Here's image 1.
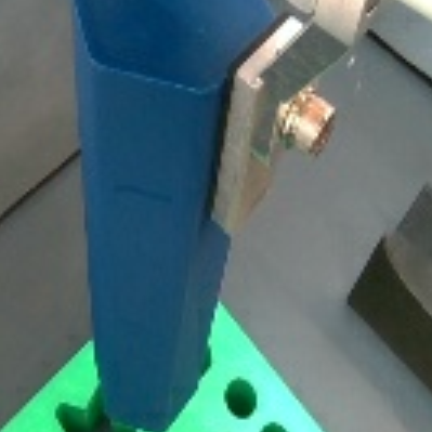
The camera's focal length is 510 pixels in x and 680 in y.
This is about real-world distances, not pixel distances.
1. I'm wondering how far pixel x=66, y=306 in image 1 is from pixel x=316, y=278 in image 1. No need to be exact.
Approximately 22 centimetres.
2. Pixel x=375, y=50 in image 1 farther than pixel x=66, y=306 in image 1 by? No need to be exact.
Approximately 19 centimetres.
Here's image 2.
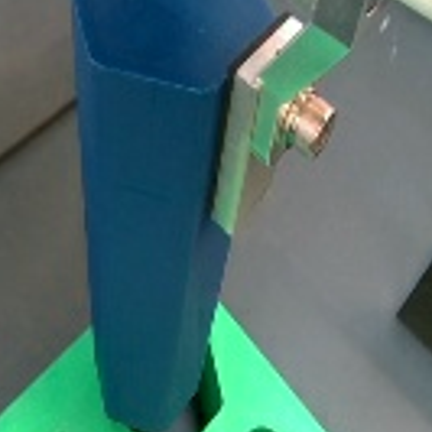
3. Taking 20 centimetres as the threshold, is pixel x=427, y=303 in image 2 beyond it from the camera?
Yes.
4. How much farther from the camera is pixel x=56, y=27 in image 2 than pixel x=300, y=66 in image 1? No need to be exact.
27 centimetres.
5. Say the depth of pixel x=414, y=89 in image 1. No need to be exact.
Approximately 59 centimetres.
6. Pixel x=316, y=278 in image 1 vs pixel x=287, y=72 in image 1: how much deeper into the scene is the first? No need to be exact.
Approximately 36 centimetres.
